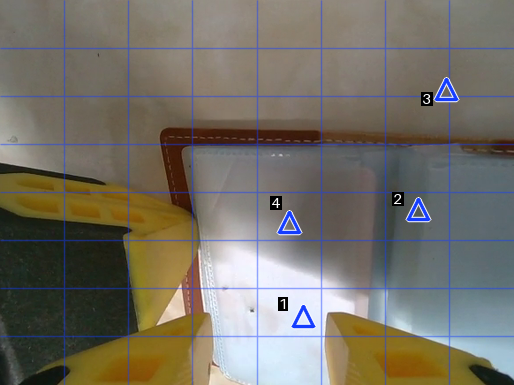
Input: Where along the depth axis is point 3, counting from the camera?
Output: It's 3.4 in away.
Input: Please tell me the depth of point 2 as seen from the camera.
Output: Its depth is about 3.6 in.
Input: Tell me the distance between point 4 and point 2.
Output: The distance is about 1.5 in.
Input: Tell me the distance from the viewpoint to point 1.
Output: 4.9 in.
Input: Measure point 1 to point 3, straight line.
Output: I get 3.4 in.
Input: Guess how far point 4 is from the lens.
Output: Estimated at 4.4 in.
